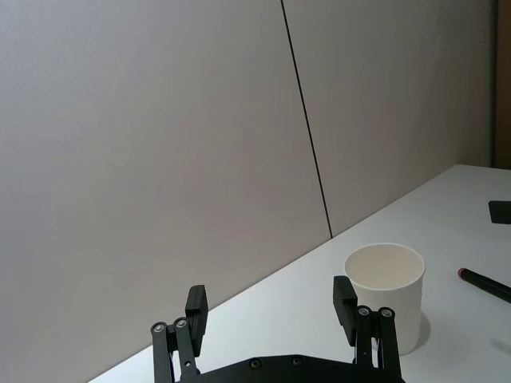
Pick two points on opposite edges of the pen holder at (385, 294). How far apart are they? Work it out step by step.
Physical size ≈ 11.8 cm
Opposite edges: (374, 244), (417, 340)
Size in pixels = √((417 − 374)² + (340 − 244)²) = 105 px
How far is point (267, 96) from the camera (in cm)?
50.9
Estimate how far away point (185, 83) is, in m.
0.44
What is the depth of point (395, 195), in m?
0.70
